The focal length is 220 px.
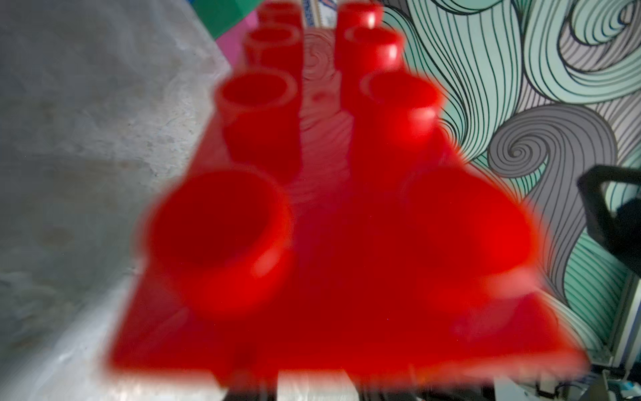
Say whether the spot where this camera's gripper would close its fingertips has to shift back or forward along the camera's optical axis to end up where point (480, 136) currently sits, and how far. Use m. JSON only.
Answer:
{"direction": "forward", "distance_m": 0.360}

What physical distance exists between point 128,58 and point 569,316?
867 mm

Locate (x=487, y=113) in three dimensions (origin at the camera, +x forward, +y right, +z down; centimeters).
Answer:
(43.4, 33.2, -16.5)

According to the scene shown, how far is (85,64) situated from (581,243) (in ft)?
2.441

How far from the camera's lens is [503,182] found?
0.469 metres

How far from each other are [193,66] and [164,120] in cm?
3.9

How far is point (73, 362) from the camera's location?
0.293 feet

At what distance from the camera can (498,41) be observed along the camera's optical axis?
15.18 inches

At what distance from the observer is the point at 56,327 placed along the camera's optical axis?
0.086m

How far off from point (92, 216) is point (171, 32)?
0.326ft

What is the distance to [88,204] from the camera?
95 mm

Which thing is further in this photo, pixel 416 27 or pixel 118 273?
pixel 416 27

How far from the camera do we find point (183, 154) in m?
0.127

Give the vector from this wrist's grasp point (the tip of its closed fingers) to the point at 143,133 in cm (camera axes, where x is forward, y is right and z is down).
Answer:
(1.7, -8.7, -8.4)

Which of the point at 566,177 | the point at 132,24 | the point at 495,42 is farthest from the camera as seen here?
the point at 566,177

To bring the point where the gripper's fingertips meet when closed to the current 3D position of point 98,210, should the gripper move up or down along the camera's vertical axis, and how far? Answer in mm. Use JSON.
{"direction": "up", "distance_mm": 48}

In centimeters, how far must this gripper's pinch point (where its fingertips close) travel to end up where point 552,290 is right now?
70.7

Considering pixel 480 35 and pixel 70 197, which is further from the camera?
pixel 480 35

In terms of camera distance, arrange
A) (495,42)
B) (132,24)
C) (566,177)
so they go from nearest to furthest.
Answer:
(132,24) < (495,42) < (566,177)

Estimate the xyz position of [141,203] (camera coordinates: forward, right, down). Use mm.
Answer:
(111, -86, -1)

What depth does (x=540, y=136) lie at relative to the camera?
412 millimetres

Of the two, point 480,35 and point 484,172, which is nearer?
point 480,35

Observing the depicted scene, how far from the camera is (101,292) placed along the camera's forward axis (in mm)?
97

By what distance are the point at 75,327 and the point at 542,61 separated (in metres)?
0.611

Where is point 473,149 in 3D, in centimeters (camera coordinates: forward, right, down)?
(47.0, 32.9, -10.8)

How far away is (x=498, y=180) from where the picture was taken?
472 mm

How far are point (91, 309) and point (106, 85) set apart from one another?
3.64 inches
